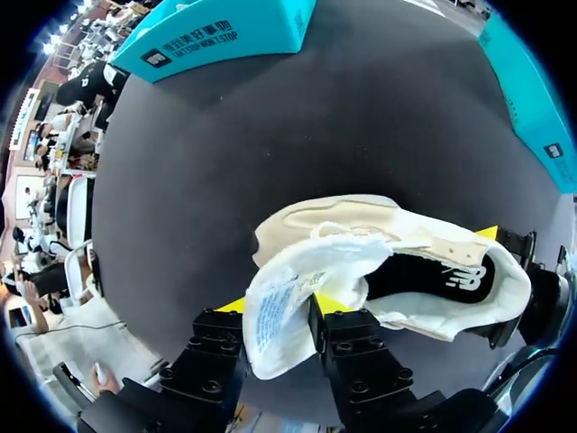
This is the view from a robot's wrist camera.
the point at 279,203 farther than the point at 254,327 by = 13.8 centimeters
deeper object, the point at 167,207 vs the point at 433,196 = the point at 167,207
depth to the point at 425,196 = 17.5 centimeters
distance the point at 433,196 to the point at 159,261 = 41.4 centimeters
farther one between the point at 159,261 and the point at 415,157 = the point at 159,261
